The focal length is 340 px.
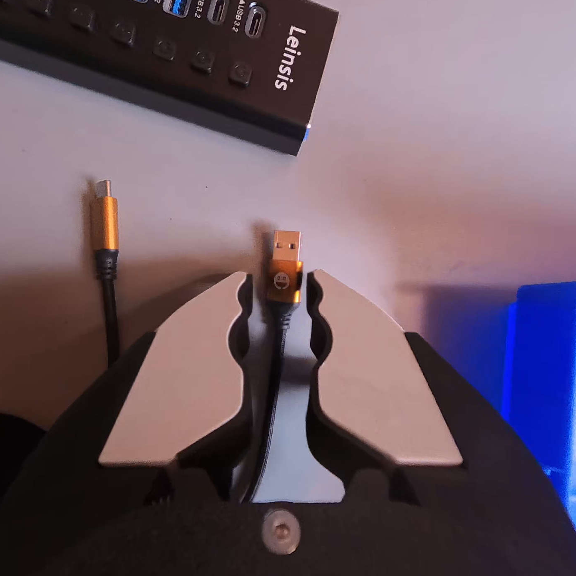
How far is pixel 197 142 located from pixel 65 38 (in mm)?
52

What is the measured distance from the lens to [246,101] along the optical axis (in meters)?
0.123

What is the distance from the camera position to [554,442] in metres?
0.116

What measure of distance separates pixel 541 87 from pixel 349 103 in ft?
0.311

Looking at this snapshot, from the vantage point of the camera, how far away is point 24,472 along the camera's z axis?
0.059 meters

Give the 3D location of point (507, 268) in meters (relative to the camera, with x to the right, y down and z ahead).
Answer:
(0.105, -0.009, 0.164)

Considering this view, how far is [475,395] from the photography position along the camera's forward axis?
76 millimetres

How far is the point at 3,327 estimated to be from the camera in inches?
5.29

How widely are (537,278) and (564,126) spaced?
7.4 cm

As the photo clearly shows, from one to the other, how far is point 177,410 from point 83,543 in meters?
0.027

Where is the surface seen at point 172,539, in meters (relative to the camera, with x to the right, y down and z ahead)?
(-0.017, 0.037, 0.047)

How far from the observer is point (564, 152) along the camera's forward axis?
6.59 inches

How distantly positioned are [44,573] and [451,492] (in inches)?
2.50

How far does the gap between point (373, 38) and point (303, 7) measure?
0.044 m

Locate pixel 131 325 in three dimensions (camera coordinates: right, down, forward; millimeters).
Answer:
(-67, 16, 141)

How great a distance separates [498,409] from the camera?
16.6cm

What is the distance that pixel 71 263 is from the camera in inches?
5.42

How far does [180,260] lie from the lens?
14.4 cm
